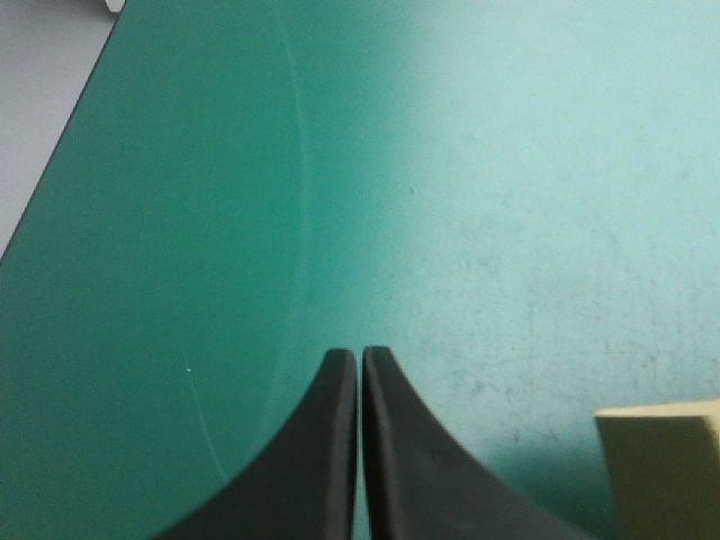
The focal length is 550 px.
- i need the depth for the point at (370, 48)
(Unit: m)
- About 0.442 m
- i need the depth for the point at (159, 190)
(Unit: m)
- About 0.384 m
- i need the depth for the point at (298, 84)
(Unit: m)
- About 0.424 m
